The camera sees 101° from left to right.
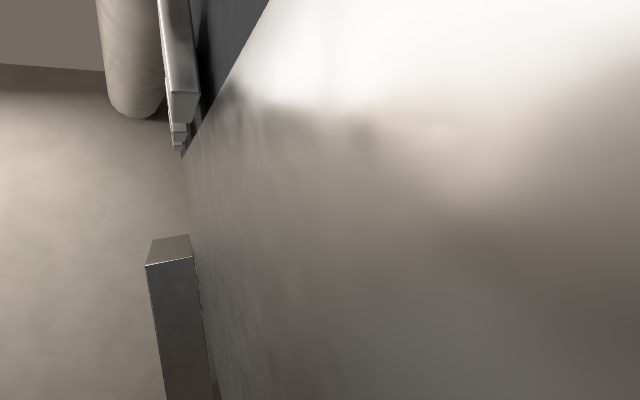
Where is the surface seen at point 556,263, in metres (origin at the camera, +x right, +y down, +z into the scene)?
(0.051, 0.014, 0.058)

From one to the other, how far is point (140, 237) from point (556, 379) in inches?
107.14

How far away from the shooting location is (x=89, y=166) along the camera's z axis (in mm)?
2067

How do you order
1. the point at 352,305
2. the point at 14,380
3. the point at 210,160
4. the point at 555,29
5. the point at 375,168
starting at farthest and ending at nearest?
the point at 14,380
the point at 210,160
the point at 352,305
the point at 375,168
the point at 555,29

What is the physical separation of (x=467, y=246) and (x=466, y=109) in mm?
37

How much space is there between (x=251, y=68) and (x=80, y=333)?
9.503 feet

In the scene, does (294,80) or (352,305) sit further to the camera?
(294,80)

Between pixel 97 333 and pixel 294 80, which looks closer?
pixel 294 80

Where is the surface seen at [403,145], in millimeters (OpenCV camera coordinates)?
(28, -19, 91)

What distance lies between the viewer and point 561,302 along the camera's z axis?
58mm

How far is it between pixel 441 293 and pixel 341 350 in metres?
0.089

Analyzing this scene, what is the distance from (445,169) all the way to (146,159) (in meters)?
2.641

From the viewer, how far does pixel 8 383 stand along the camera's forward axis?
1.958 m

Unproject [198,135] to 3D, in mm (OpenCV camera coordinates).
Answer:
(-326, -173, 720)

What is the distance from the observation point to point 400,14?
0.086 metres

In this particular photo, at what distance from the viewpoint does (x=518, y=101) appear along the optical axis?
60 mm

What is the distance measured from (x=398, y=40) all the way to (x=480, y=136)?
0.043 meters

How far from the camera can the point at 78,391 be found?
7.079 feet

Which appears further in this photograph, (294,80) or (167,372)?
(167,372)

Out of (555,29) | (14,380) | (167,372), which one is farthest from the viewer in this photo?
(14,380)

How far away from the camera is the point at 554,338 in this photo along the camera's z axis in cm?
6.0

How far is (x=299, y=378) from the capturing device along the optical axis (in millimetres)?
223

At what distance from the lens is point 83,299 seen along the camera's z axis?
2121 mm
